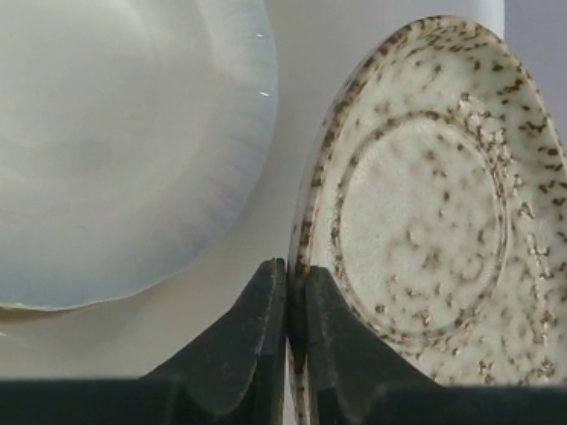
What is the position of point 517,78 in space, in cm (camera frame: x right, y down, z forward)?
(6.7, -3.8, 16.8)

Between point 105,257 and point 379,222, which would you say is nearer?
point 379,222

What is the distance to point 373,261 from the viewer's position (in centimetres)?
16.1

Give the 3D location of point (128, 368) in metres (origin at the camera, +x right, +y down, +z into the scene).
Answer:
(-0.079, 0.080, 0.307)

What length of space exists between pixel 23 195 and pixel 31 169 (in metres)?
0.012

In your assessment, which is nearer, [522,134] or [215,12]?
[522,134]

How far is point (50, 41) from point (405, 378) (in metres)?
0.214

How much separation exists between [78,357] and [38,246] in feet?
0.318

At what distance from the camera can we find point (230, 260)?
30.8 cm

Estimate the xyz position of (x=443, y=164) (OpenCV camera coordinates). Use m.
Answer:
(0.046, -0.014, 0.171)

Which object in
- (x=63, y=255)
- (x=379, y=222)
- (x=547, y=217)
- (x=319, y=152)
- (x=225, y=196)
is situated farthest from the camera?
(x=225, y=196)

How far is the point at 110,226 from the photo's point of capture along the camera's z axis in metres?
0.232

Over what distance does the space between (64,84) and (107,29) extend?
30 mm

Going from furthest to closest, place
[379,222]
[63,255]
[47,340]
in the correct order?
[47,340] → [63,255] → [379,222]

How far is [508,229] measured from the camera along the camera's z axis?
0.186 m

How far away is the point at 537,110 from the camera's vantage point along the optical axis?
17.4cm

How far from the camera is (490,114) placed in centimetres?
17.6

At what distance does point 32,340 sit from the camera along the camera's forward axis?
0.281 metres

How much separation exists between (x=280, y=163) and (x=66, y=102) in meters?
0.105

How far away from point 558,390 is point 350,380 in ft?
0.154

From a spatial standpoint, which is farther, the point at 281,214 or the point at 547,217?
the point at 281,214

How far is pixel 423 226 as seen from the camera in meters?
0.169

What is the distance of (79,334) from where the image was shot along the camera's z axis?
0.293 m
